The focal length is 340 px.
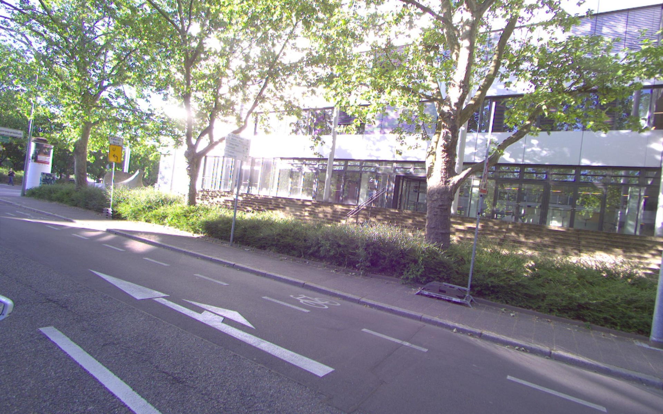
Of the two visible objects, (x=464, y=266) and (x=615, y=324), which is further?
(x=464, y=266)

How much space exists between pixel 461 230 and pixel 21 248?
14.4m

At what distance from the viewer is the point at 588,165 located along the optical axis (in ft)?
55.7

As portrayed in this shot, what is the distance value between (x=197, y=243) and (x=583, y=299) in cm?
1037

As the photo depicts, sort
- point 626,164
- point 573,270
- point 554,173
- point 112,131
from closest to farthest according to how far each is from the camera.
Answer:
point 573,270 < point 626,164 < point 554,173 < point 112,131

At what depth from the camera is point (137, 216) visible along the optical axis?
14.6m

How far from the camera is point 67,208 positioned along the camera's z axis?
17468 mm

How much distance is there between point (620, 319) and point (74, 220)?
17.4 metres

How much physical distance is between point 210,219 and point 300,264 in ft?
15.8

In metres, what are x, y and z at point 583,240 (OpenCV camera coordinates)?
(9.63, 0.90, 13.11)

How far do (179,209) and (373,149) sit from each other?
13.7 meters

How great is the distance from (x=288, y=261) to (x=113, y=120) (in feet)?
55.7

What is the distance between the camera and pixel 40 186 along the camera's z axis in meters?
22.6

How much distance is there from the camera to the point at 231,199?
23.1m

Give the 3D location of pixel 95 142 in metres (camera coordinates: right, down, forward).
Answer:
(-14.48, -4.33, 20.81)

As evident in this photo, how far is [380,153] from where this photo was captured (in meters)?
23.0

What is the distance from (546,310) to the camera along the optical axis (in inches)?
270

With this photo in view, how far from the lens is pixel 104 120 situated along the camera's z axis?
1982 centimetres

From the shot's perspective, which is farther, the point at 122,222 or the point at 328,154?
the point at 328,154

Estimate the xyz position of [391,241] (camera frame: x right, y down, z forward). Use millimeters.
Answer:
(1543, 636, 8943)

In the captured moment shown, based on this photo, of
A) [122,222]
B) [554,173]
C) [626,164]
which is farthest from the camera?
[554,173]

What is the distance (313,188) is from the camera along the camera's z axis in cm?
2598

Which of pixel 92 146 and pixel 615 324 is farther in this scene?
pixel 92 146
